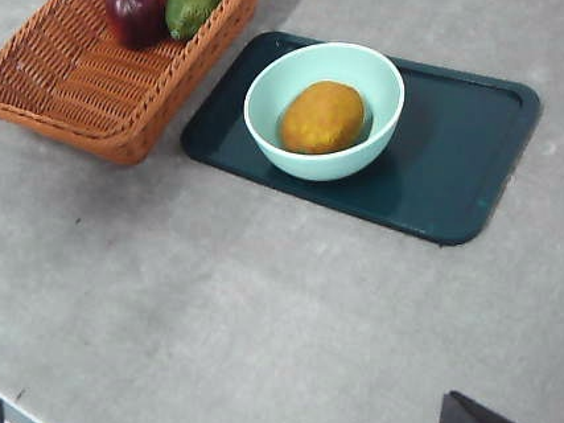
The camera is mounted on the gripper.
Versus the basket located at (62, 79), is the bowl located at (359, 66) further right or further left in the image?
1: right
2: left
1

Is a gripper opening of 3 inches too small to fit around the bowl located at (359, 66)?
1: Yes
2: No
1

